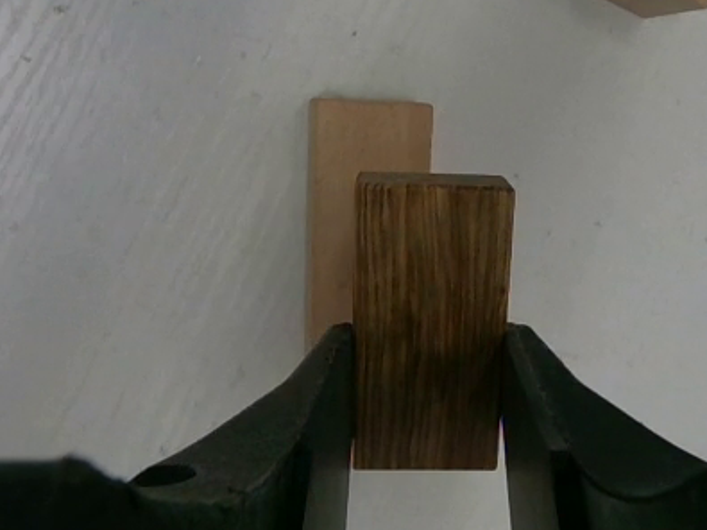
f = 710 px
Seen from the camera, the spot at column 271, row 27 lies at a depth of 17.8 centimetres.
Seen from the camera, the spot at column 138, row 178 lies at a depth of 18.0 centimetres.
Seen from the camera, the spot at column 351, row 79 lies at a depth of 18.4 centimetres.
